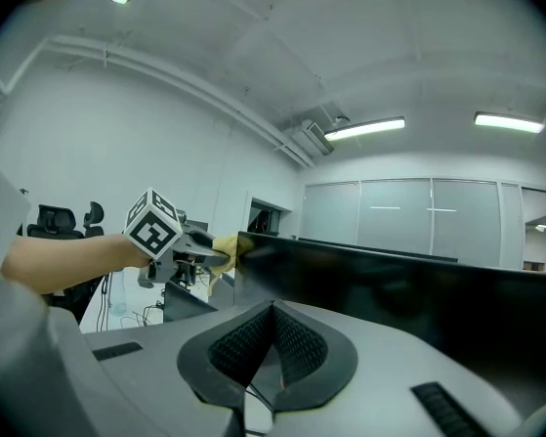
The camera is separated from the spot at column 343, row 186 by 2.64 meters.
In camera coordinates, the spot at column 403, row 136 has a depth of 1.90 meters.
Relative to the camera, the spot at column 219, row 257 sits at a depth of 0.28 meters.
